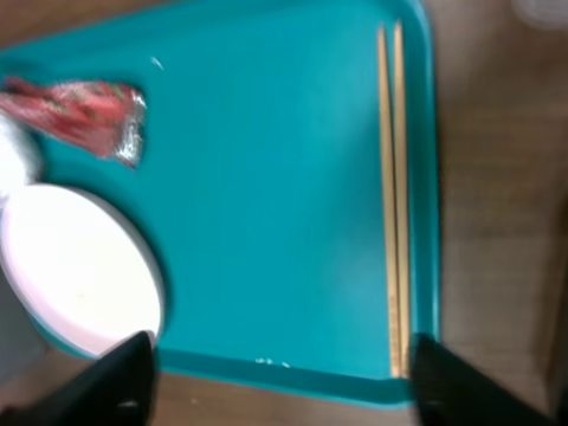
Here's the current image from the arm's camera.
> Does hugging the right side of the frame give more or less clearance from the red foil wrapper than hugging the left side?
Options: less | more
more
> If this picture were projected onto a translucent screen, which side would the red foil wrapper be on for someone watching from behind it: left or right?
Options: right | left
right
